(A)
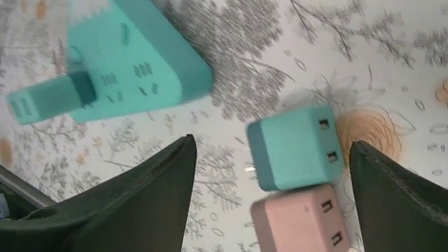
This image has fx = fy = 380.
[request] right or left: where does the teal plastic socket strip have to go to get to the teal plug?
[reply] right
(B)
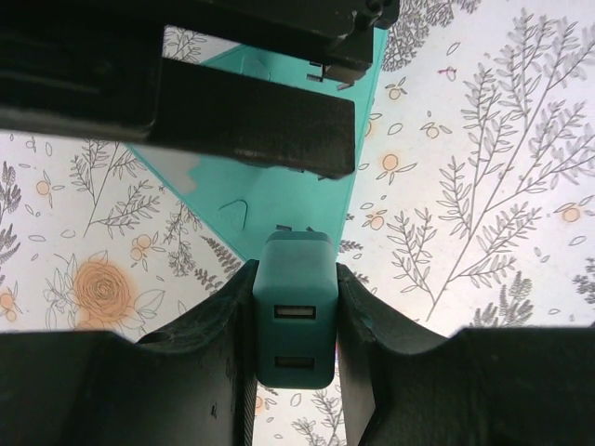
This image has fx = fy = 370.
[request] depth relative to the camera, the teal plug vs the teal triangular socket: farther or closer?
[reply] closer
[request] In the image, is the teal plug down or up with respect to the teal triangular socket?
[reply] down
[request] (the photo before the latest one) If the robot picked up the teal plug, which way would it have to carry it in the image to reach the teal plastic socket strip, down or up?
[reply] up
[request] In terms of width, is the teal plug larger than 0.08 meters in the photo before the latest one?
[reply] no
